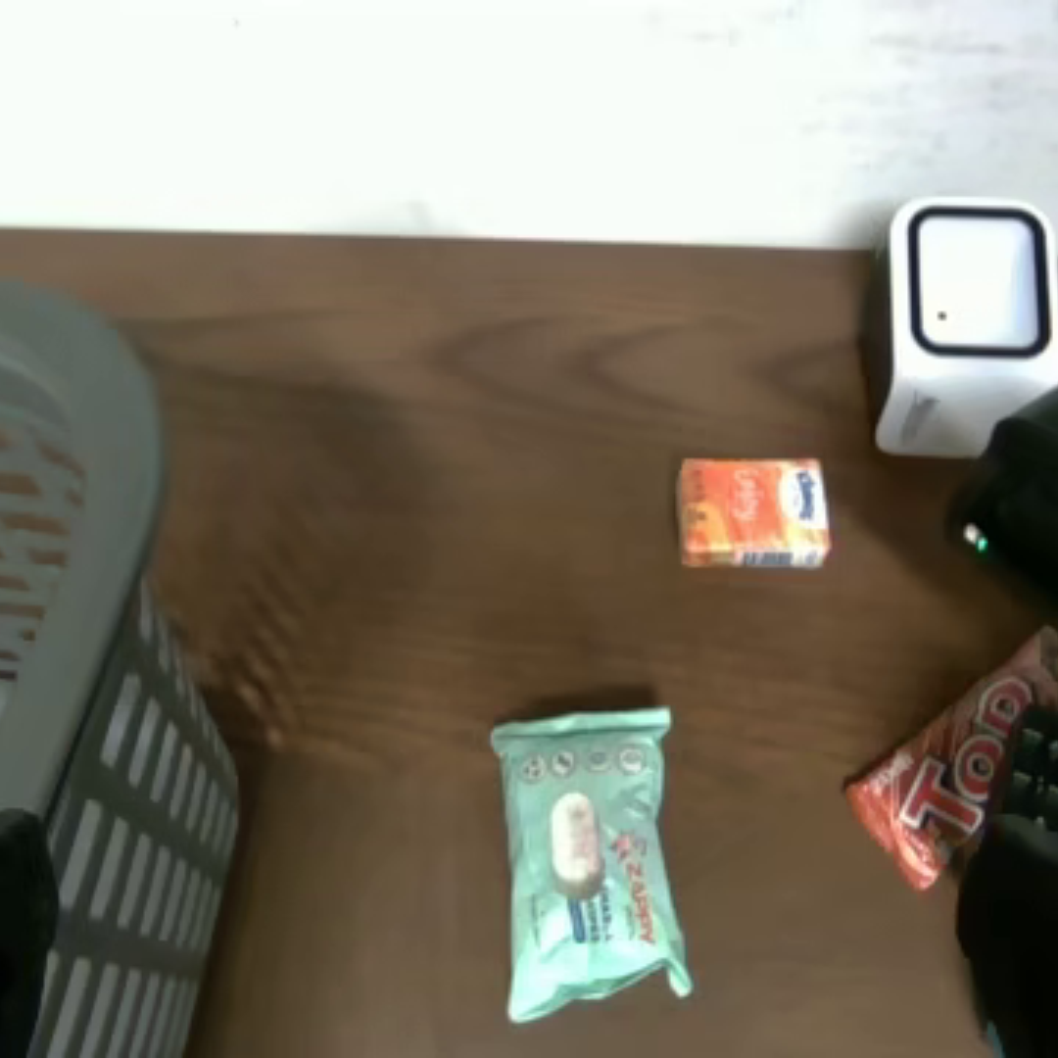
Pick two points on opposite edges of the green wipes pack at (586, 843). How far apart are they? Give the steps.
Actual span ≈ 12.0 cm
Edges: (576, 714), (600, 998)
Span in the image = √((600 - 576)² + (998 - 714)²) = 285 px
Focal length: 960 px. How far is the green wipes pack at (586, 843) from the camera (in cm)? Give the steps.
Distance from the camera = focal length × actual span / span in the image = 960 × 12.0 / 285 = 40.4 cm
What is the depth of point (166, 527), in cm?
53.4
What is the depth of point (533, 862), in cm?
41.5
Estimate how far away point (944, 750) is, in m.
0.454
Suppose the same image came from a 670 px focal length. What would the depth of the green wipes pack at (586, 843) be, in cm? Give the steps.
Distance from the camera = focal length × actual span / span in the image = 670 × 12.0 / 285 = 28.2 cm
